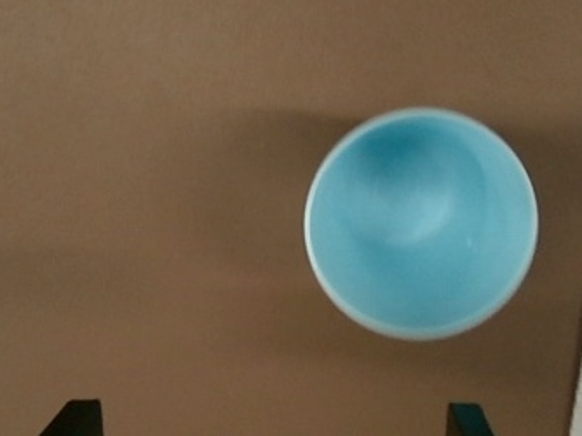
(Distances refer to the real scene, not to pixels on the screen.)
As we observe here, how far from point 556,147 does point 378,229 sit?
87 millimetres

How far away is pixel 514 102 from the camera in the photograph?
0.957 ft

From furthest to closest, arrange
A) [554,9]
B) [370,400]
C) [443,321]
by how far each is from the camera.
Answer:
[370,400], [554,9], [443,321]

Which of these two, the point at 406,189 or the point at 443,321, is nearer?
the point at 443,321

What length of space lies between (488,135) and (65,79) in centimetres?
18.2

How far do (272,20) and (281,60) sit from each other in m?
0.017

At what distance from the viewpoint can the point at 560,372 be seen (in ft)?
1.027

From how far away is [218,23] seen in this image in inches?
11.41

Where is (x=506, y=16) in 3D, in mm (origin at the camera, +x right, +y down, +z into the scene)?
(93, -87, 285)

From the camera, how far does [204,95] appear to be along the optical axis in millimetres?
296

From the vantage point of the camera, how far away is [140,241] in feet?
1.011

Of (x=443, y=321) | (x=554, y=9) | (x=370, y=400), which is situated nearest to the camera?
(x=443, y=321)

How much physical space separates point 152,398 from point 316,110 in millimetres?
154

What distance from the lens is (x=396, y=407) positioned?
1.045 feet

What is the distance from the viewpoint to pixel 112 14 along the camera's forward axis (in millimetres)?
291

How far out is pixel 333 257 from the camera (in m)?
0.258

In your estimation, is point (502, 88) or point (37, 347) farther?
point (37, 347)

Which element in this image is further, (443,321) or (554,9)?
(554,9)

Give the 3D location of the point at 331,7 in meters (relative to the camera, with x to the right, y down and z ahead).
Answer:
(0.018, -0.091, 0.287)

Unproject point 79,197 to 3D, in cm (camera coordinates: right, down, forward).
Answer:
(-9.4, -0.9, 30.5)

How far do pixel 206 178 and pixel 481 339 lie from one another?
14.6 centimetres

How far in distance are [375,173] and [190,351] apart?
11.8 centimetres

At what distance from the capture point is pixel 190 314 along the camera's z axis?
12.34 inches
